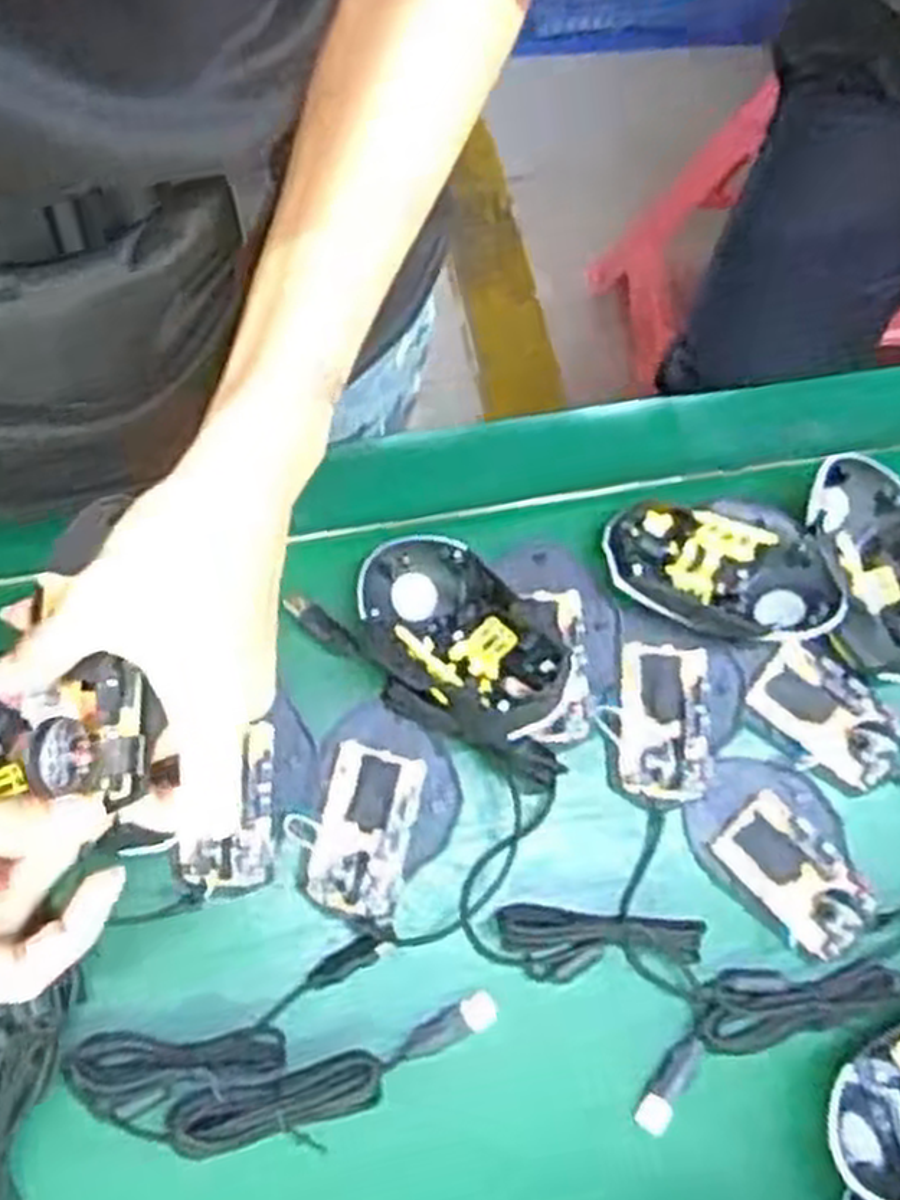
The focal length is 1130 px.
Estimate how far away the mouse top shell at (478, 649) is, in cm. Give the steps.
Edges: (369, 555), (560, 707)
True span ≈ 12.6 cm
Span in pixels = √((560 - 369)² + (707 - 555)²) = 244 px
Depth = focal length · true span / span in pixels = 1130 · 12.6 / 244 = 58.4 cm
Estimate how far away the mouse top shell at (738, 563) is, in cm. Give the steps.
Edges: (608, 573), (838, 573)
True span ≈ 12.5 cm
Span in pixels = 838 - 608 = 230 px
Depth = focal length · true span / span in pixels = 1130 · 12.5 / 230 = 61.4 cm
